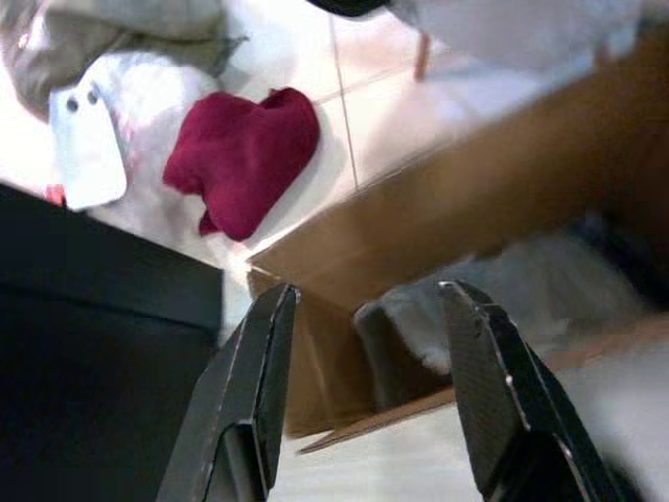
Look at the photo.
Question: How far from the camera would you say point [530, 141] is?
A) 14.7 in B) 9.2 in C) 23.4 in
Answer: A) 14.7 in

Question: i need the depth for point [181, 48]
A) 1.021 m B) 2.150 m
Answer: A) 1.021 m

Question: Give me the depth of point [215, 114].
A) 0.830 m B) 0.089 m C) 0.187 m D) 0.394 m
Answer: A) 0.830 m

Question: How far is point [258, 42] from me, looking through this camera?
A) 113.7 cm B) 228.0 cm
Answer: A) 113.7 cm

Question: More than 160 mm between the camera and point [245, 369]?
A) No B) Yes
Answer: A) No

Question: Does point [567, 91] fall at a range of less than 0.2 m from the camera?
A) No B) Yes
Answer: A) No

